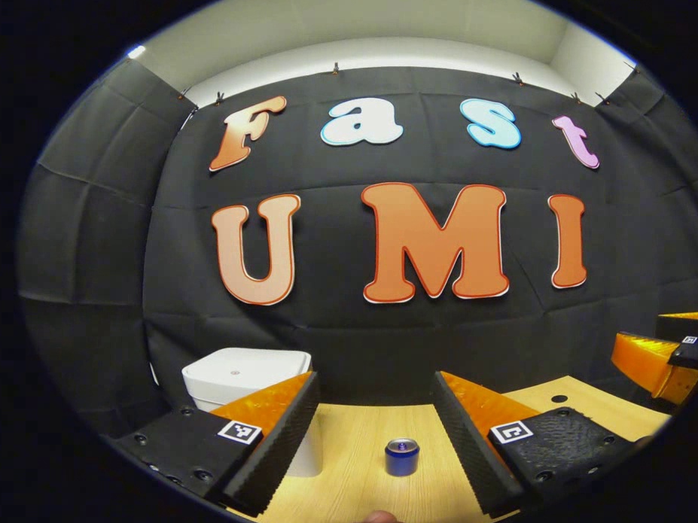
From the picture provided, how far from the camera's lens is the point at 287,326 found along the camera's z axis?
653mm

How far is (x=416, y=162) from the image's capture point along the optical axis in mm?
586

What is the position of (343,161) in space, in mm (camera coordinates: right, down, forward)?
(-21, -330, 646)

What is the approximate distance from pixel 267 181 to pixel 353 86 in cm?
54.2

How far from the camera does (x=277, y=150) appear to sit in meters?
0.71

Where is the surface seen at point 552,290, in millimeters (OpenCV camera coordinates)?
(559, 92, 488)

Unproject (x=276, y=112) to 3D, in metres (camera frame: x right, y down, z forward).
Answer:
(-0.303, -0.657, 0.745)

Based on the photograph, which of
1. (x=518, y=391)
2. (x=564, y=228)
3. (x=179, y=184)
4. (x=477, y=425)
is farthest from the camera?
(x=179, y=184)

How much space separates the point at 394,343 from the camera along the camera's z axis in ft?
1.95

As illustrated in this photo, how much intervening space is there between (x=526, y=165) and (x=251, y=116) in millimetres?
1030

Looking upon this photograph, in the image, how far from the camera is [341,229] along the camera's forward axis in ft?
2.02

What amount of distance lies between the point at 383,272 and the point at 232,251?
47.6 cm

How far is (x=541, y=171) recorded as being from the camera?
0.49 m

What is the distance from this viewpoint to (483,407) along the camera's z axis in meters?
0.09

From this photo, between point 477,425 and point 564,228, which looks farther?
point 564,228

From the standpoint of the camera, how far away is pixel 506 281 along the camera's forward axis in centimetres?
51.2

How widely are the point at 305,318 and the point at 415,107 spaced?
809 millimetres

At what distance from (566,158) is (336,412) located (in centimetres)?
119.7

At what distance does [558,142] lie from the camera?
1.501ft

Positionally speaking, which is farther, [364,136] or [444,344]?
[364,136]

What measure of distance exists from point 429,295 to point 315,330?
325 millimetres

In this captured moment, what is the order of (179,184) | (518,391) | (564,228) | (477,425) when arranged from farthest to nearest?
1. (179,184)
2. (518,391)
3. (564,228)
4. (477,425)
